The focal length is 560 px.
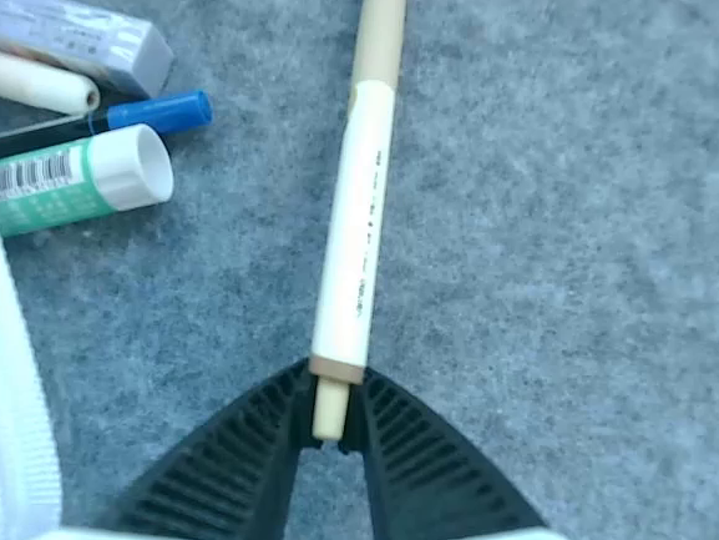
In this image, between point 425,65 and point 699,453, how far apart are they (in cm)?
11.7

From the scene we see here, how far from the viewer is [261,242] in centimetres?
14.8

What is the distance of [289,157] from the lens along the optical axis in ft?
0.494

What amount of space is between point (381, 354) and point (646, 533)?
0.073 metres

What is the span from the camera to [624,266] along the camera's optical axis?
138mm

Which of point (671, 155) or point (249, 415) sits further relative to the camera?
point (671, 155)

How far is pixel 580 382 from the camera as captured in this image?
136 millimetres

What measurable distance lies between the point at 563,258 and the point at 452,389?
0.043m

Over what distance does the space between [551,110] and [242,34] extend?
86 millimetres

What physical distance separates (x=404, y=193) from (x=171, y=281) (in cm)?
6.6

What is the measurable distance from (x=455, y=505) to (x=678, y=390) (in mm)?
79

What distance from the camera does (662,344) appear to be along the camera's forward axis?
135 millimetres

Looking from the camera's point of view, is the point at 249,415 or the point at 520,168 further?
the point at 520,168

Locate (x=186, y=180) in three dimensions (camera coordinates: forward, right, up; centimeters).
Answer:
(15.3, -4.7, 2.4)

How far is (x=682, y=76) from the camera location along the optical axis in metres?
0.144

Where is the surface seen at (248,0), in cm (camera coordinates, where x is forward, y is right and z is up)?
(15.7, -3.1, 7.5)

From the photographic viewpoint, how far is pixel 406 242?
0.145 meters

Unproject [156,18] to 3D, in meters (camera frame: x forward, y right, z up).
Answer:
(0.159, -0.057, 0.071)

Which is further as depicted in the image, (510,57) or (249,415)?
(510,57)

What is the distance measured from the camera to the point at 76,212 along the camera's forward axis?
0.467ft

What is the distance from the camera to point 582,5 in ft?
0.489
